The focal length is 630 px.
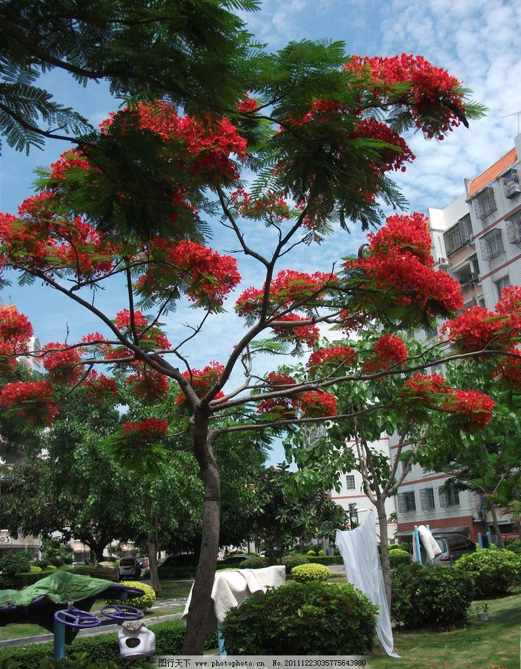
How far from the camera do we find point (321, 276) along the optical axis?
7.82m

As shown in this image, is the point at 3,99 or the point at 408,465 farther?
the point at 408,465

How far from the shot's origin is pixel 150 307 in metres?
8.17

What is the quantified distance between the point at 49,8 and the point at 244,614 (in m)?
6.75

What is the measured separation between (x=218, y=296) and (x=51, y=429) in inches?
670

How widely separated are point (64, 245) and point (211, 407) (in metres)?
2.62

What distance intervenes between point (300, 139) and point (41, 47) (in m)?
1.94

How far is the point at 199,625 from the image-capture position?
629 centimetres

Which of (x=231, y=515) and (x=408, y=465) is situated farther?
(x=231, y=515)

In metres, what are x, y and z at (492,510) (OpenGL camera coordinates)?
(8.58, -6.54, -23.27)

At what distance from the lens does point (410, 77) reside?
547cm

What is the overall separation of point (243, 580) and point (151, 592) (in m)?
10.1

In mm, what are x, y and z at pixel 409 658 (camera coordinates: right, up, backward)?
(2355, -5128, -9930)

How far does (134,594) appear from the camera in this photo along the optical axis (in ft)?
33.0

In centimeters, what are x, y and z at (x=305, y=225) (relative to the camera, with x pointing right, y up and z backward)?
(50, 122, -699)

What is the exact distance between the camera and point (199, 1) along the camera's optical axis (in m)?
3.31

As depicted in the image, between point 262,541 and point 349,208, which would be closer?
point 349,208

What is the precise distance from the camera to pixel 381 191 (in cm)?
561

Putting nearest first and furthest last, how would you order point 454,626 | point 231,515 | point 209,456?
point 209,456 < point 454,626 < point 231,515

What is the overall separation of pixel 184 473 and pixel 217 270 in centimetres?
1613

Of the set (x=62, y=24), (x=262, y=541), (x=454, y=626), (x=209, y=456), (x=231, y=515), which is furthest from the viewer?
(x=262, y=541)

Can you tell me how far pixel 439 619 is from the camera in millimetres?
12438

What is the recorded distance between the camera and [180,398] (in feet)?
30.7
